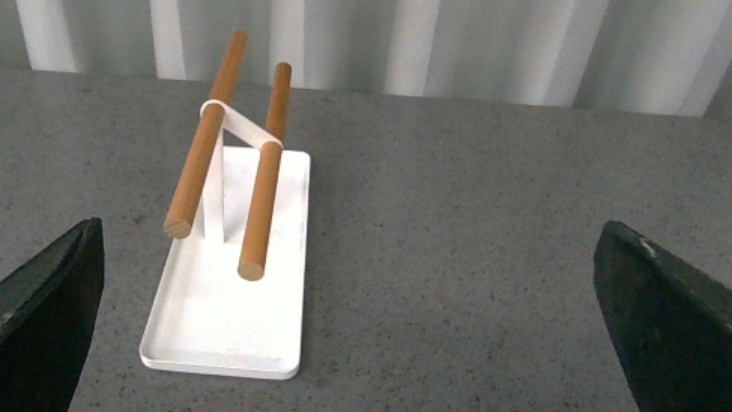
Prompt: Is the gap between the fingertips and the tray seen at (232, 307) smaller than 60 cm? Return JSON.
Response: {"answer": true}

